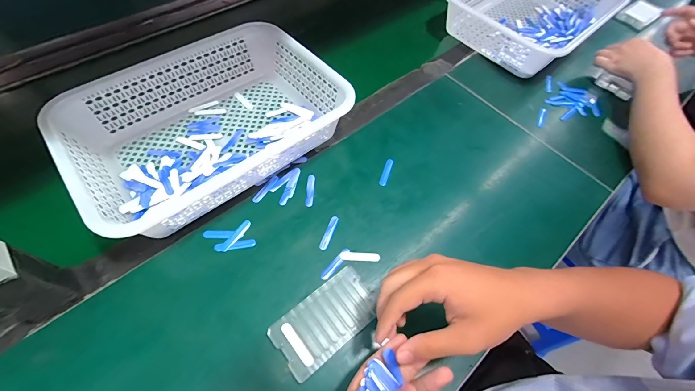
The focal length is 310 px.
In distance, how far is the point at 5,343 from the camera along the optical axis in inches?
13.12

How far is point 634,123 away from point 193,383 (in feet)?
2.60

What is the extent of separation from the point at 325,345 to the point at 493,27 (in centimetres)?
61.5

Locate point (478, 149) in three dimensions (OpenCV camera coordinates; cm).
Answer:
(22.2, -7.8, 52.7)

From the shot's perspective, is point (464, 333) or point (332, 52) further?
point (332, 52)

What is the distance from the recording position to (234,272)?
39.0 centimetres

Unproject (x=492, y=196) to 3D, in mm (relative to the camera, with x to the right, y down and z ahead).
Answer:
(224, 2, 480)

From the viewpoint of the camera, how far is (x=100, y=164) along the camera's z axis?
0.43 metres

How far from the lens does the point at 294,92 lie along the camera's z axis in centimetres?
54.8

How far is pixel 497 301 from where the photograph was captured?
0.26 metres

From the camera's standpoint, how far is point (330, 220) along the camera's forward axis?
1.420ft

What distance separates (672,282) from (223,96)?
659 mm

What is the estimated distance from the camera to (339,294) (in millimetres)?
372

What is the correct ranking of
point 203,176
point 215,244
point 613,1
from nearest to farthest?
point 215,244 < point 203,176 < point 613,1

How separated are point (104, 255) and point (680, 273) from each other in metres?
0.97

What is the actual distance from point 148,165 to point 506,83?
2.179 ft

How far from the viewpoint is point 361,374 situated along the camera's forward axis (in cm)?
28.3

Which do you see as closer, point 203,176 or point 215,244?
point 215,244

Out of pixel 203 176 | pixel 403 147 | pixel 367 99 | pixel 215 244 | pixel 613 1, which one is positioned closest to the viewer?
pixel 215 244

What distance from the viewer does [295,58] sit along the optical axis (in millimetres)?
513

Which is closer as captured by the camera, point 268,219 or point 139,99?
point 268,219

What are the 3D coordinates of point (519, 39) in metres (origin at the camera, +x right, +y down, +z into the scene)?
(0.316, -0.285, 0.571)

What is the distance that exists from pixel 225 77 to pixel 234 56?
0.04 metres
